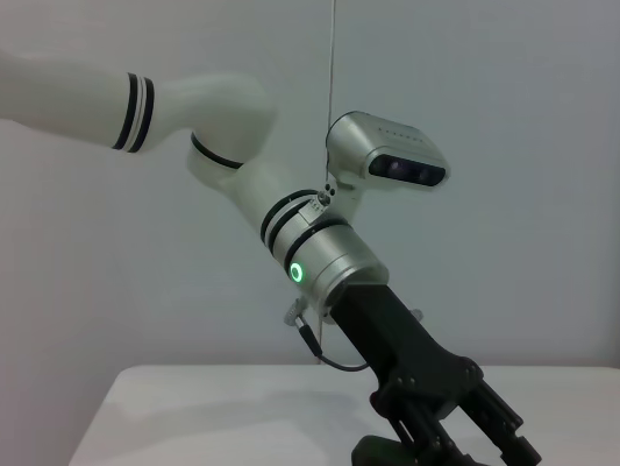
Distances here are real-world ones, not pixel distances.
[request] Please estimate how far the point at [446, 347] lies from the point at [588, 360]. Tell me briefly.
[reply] About 17.5 centimetres, straight-line.
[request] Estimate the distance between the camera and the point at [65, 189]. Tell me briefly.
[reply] The depth is 77.5 centimetres.
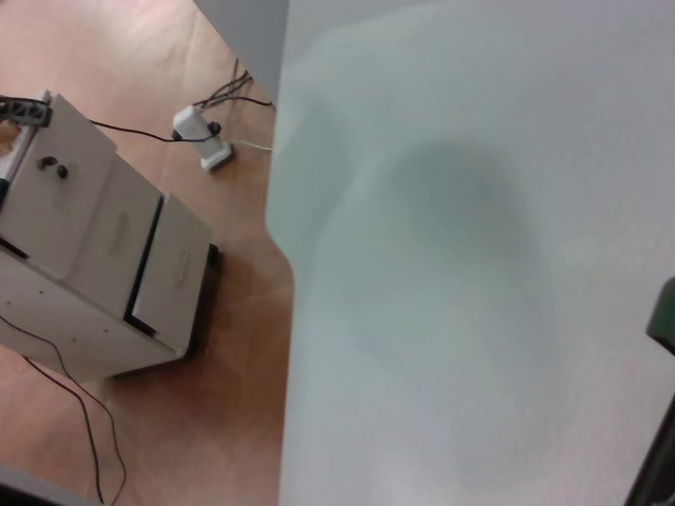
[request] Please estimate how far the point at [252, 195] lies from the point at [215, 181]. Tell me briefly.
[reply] About 16.9 centimetres, straight-line.
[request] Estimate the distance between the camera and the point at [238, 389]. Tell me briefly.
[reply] The depth is 132.6 centimetres.
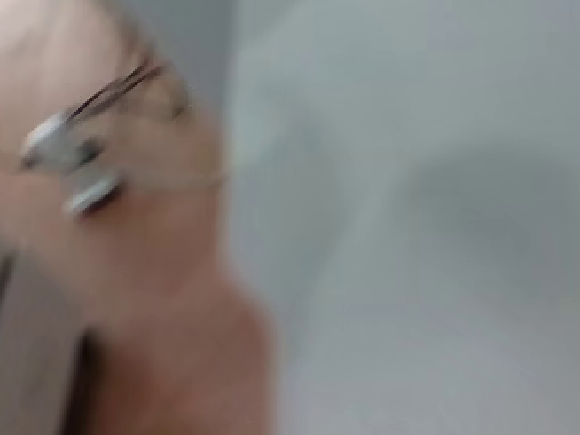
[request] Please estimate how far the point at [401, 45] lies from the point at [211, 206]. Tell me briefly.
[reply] About 129.2 centimetres, straight-line.
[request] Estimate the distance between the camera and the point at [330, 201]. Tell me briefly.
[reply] The depth is 42.3 centimetres.
